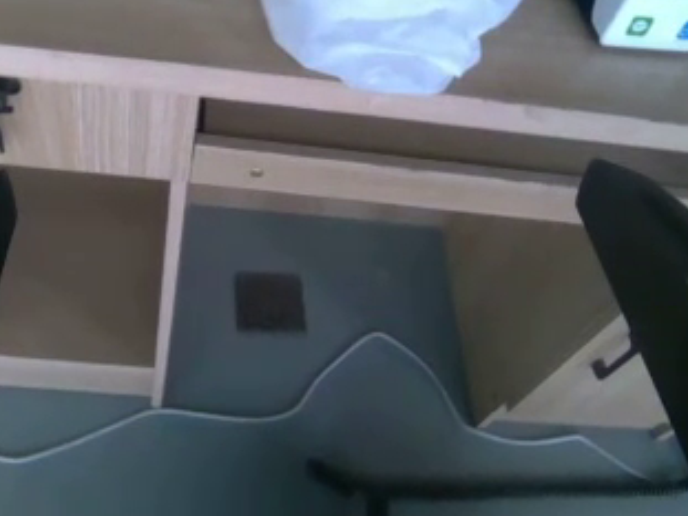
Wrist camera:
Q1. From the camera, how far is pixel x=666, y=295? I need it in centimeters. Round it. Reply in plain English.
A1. From the lens, pixel x=666, y=295 is about 11 cm away.

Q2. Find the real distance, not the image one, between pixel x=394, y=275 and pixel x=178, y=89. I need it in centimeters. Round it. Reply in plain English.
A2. The 3D distance between pixel x=394, y=275 and pixel x=178, y=89 comes to 82 cm.

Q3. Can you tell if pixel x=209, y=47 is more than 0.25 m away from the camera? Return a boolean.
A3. true

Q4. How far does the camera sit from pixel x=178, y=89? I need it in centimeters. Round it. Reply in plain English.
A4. From where the picture was taken, pixel x=178, y=89 is about 53 cm away.

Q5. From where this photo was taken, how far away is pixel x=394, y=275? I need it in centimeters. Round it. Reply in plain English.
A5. The distance between the lens and pixel x=394, y=275 is 131 cm.

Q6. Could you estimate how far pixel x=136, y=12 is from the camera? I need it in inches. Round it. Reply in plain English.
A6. Measured from the camera, pixel x=136, y=12 is 21 in away.

